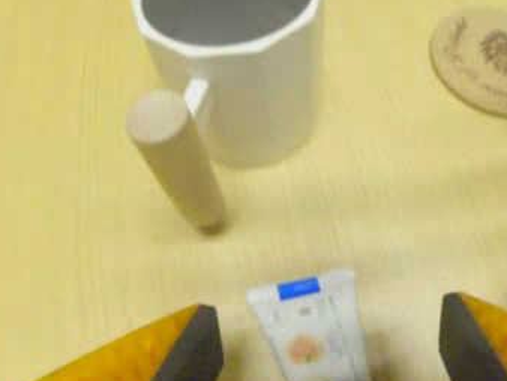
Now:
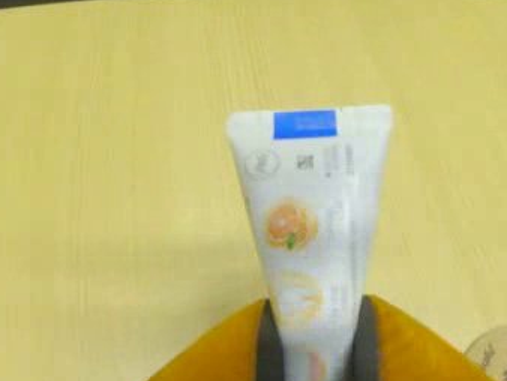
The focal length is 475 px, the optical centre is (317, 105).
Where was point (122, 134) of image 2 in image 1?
out of view
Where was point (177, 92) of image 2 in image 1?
out of view
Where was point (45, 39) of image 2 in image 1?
out of view
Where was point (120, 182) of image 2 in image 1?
out of view
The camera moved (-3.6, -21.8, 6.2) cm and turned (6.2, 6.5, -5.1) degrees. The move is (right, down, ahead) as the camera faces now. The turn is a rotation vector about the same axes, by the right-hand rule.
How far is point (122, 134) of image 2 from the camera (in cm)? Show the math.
Same point in image 1: out of view, so can't triangulate
Depth by eye ≈ 35.3 cm
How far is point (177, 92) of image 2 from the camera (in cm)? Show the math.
Same point in image 1: out of view, so can't triangulate
Depth by eye ≈ 39.3 cm
